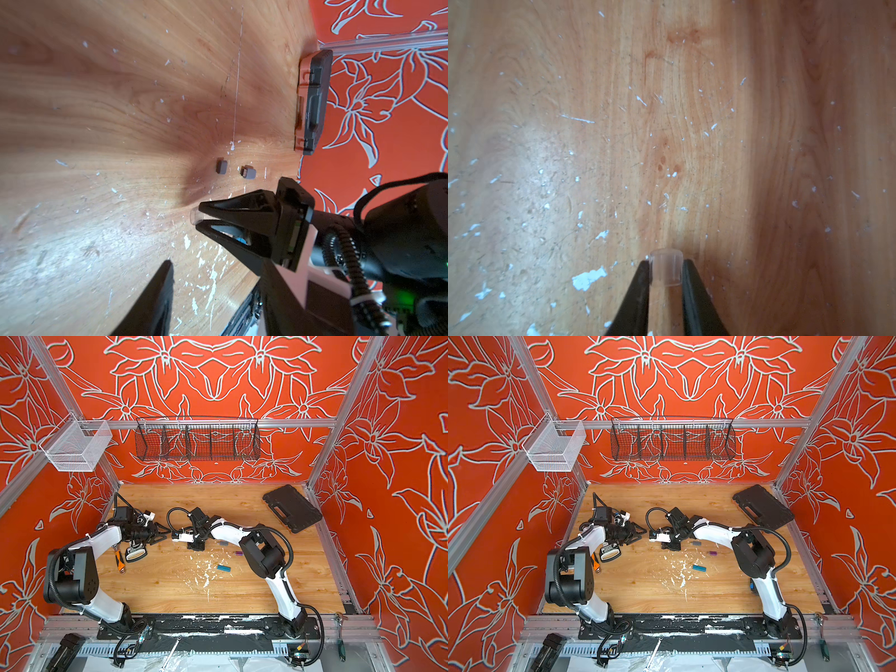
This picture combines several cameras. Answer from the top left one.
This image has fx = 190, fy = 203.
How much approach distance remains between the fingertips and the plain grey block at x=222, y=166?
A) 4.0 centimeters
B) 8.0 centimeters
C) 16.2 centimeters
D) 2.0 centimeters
C
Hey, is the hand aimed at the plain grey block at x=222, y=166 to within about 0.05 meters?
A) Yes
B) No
A
